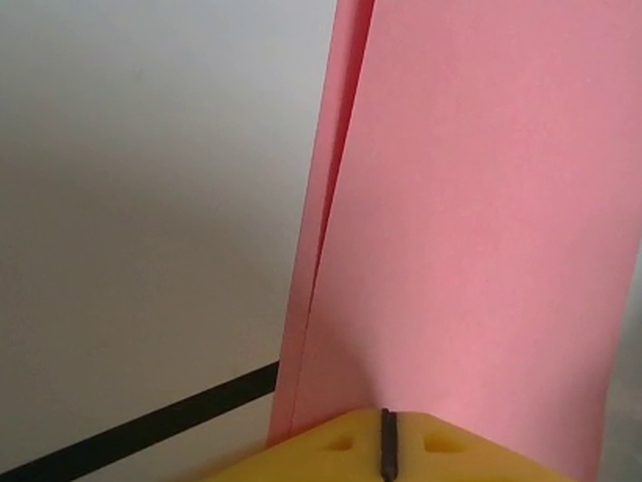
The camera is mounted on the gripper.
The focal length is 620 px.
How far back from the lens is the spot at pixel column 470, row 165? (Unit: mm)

The depth is 101 mm.

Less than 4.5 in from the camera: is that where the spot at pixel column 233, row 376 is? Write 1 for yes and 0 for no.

1

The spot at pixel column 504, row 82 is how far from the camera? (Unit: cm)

Looks like 10 cm.

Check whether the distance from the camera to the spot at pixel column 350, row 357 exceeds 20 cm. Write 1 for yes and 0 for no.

0

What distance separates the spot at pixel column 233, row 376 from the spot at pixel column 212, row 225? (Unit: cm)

Roughly 2 cm in a straight line.

